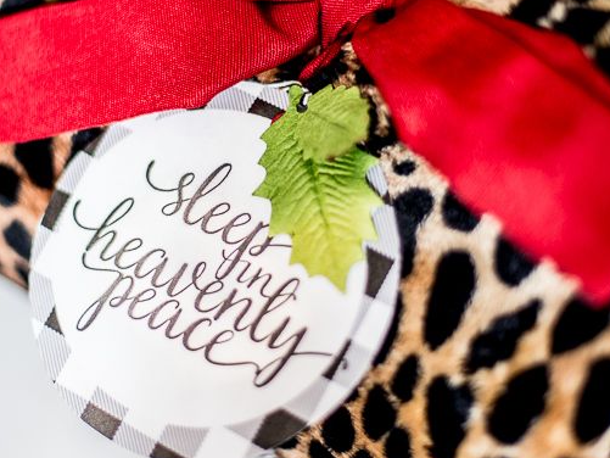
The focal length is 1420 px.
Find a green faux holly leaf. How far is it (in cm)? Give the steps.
Location: (320, 183)
Edges: (298, 85), (340, 288)
Size in the image = sqrt((340 - 298)**2 + (288 - 85)**2) = 207 px
Physical size ~ 3.4 cm
Depth = focal length * physical size / size in the image = 1420 * 3.4 / 207 = 23.3 cm
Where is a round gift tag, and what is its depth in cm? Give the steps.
Location: (199, 291)
Edges: (96, 141), (294, 434)
Size in the image = sqrt((294 - 96)**2 + (434 - 141)**2) = 354 px
Physical size ~ 6.0 cm
Depth = focal length * physical size / size in the image = 1420 * 6.0 / 354 = 24.1 cm
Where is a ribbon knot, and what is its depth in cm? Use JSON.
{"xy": [348, 0], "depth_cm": 24.3}
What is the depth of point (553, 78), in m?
0.222
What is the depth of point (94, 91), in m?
0.253
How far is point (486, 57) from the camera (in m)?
0.227
